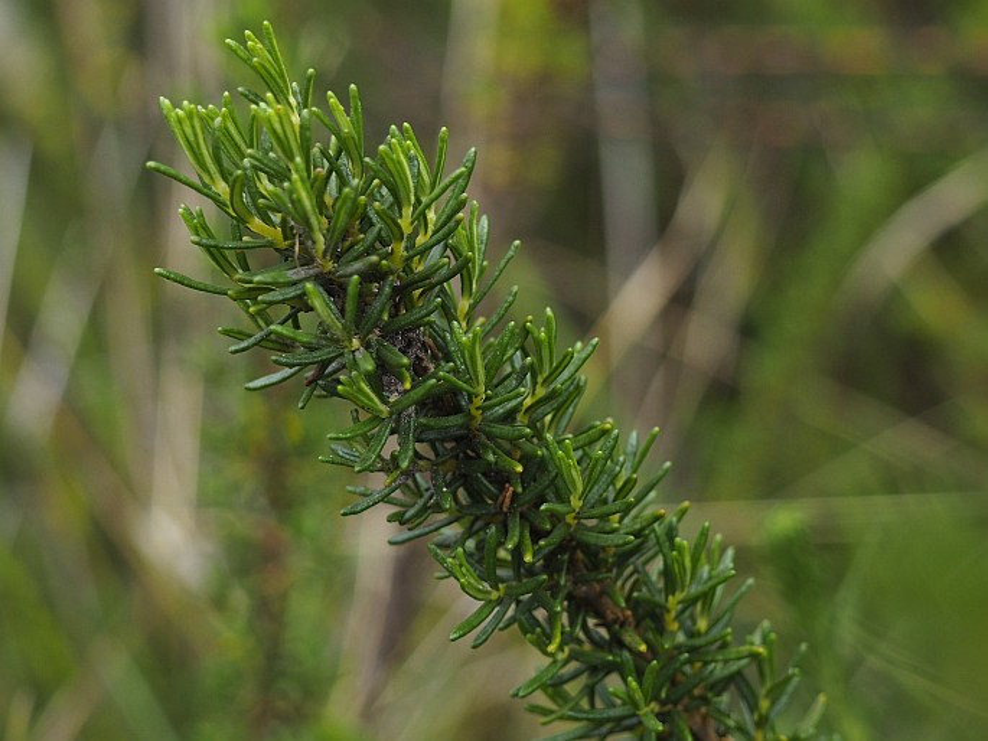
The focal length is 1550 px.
Query: For my lab report, what is the width of the evergreen shrub sprig (inches)?
Result: 1.5
Query: What distance is the evergreen shrub sprig from the camera at (inches)?
Result: 7.8
